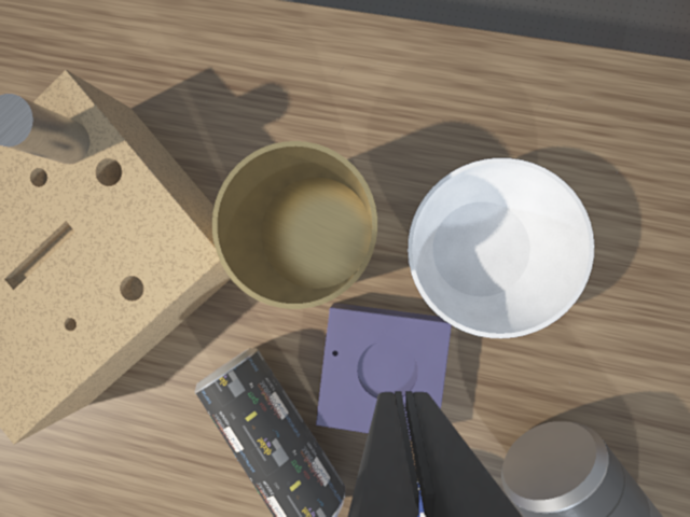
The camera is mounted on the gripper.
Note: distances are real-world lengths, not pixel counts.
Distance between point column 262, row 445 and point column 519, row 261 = 23.2 centimeters
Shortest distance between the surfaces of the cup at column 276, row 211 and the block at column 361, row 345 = 1.1 centimeters
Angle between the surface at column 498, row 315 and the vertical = 30 deg
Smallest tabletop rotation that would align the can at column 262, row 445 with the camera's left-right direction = 57 deg
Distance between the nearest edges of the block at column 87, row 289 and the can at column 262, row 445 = 5.0 centimeters
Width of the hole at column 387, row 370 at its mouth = 4.5 centimeters
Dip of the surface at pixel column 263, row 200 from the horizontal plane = 89 deg
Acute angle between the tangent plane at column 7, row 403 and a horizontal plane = 0 deg
